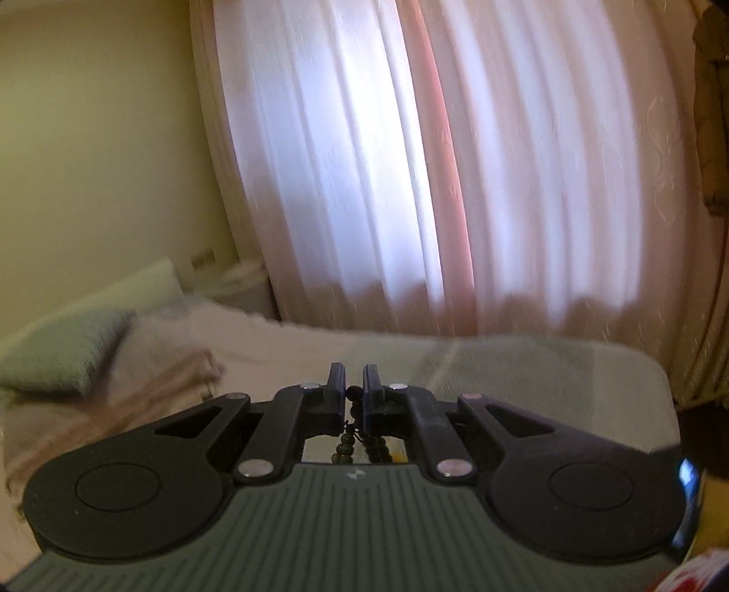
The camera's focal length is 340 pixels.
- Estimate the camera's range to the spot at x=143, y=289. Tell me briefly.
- Roughly 157.0 centimeters from the viewpoint.
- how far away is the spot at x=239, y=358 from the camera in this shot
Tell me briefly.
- That's 98.1 centimeters.
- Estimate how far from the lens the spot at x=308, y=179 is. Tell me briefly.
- 158.5 centimeters.
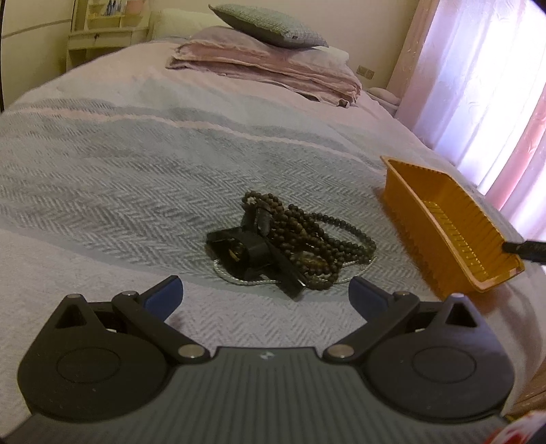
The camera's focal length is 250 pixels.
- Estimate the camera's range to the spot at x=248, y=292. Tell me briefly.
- Roughly 20.9 centimeters from the viewpoint.
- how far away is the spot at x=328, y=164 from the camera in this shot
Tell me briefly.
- That's 42.3 centimeters.
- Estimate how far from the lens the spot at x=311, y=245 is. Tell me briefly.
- 27.6 centimeters.
